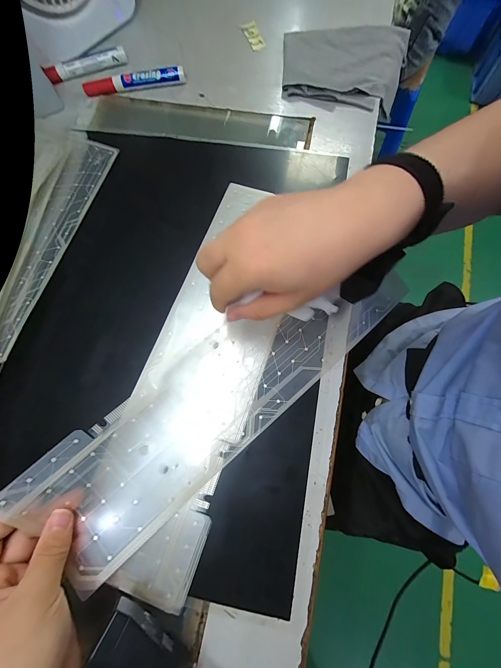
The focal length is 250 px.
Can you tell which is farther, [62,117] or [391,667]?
[391,667]

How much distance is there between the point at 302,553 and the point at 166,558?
0.117 m

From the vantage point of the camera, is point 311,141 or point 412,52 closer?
point 311,141

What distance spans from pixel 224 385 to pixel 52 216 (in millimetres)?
275

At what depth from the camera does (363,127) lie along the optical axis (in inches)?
13.44

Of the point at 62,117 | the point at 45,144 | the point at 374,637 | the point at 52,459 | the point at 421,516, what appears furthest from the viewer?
the point at 374,637

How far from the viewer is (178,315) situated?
0.881 feet

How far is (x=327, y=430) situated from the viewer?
23.0cm

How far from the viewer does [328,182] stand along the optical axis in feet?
1.129

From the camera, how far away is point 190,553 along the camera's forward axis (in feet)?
0.682

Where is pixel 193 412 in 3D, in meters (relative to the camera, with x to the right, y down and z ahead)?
(-0.055, 0.079, 0.239)

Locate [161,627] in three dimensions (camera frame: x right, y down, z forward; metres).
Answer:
(-0.070, 0.234, 0.186)

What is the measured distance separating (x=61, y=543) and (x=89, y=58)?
59.0 centimetres

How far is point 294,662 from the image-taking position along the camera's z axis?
182 mm

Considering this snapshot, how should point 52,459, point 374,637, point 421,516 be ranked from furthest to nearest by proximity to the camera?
point 374,637 > point 421,516 > point 52,459

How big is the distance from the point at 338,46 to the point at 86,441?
593mm

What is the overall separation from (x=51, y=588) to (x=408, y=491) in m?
0.423

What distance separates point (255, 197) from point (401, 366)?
320 millimetres

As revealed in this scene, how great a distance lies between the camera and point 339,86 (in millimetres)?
358

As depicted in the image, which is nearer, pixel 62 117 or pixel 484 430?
pixel 484 430

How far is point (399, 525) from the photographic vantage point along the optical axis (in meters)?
0.365

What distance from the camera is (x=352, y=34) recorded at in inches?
14.94

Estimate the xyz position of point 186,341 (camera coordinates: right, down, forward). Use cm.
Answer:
(-6.5, 1.1, 26.0)
